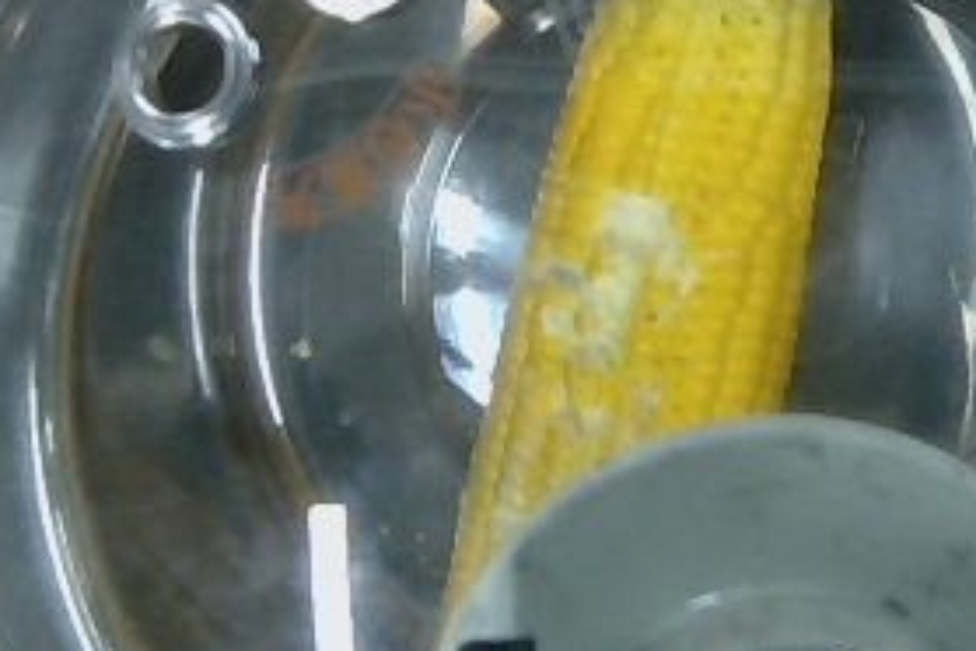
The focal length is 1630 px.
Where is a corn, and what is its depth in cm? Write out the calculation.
Position in the image: (662, 274)
Opposite edges: (543, 173), (805, 234)
Size in pixels = √((805 − 543)² + (234 − 173)²) = 269 px
Real size ≈ 4.3 cm
Distance = focal length × real size ÷ size in pixels = 1630 × 4.3 ÷ 269 = 26.1 cm
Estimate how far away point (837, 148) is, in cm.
30.2
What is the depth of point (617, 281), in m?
0.256
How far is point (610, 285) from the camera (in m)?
0.257
